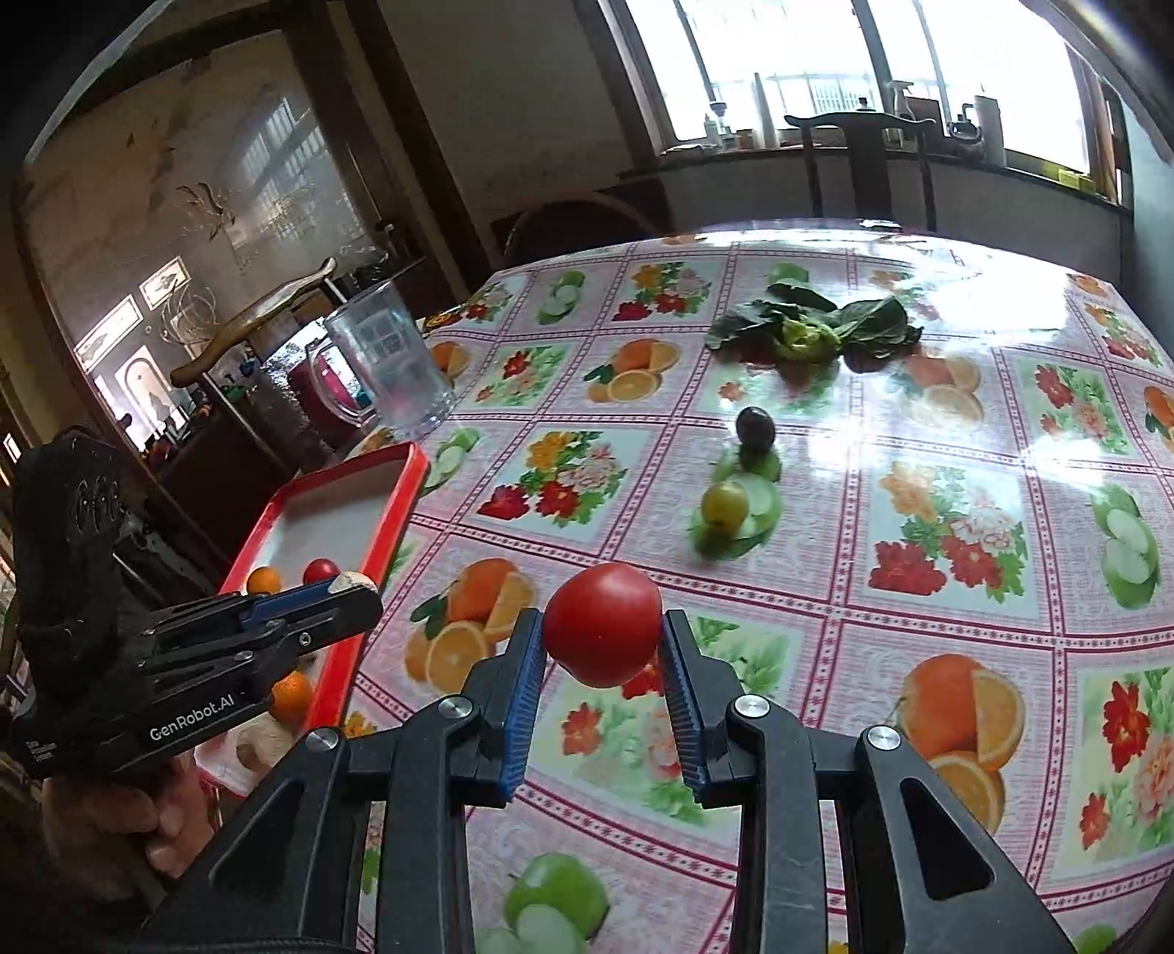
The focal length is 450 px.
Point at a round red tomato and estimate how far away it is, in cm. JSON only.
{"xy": [601, 621], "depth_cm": 10.6}
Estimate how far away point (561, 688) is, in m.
0.199
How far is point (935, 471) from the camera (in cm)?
20.9
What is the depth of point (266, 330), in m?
0.664
